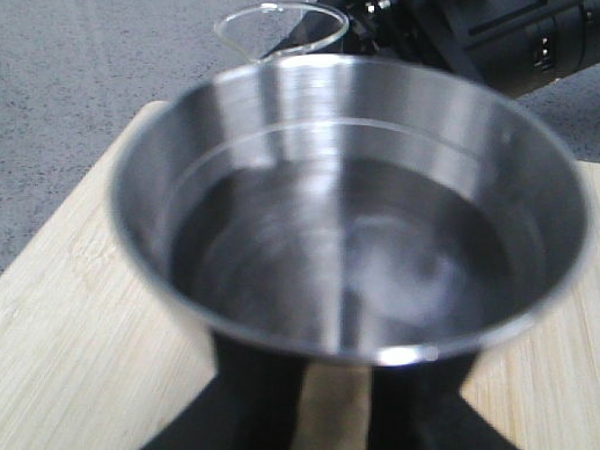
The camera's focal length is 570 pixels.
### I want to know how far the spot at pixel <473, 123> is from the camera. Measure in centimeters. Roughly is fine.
Roughly 9 centimeters.

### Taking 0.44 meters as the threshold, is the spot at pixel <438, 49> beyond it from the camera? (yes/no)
no

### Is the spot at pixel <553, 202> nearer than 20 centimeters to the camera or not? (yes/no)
yes

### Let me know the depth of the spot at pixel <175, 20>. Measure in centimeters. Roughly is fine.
Estimated at 44 centimeters.

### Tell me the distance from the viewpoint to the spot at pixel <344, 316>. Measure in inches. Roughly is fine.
I'd estimate 4 inches.

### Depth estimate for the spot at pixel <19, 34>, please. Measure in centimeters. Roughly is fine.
Close to 41 centimeters.

